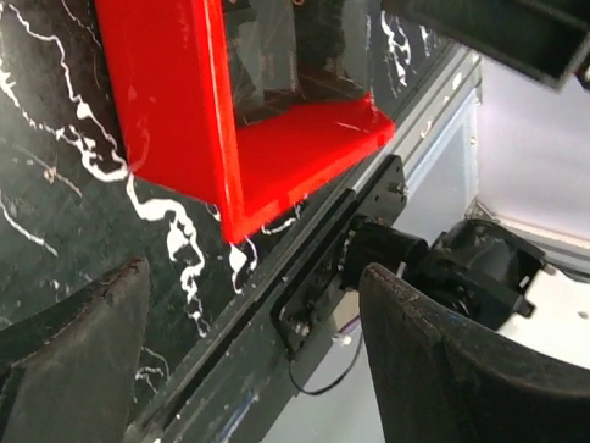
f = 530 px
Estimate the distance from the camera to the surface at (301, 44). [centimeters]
about 30.9 cm
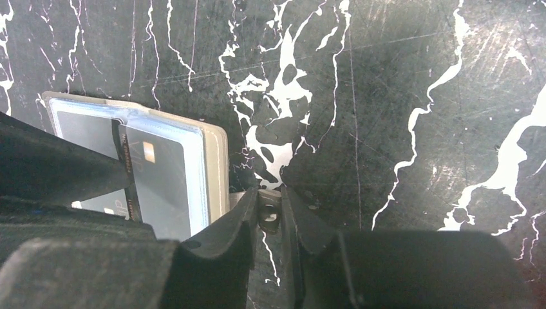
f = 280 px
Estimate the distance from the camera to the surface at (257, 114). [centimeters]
about 14.4 cm
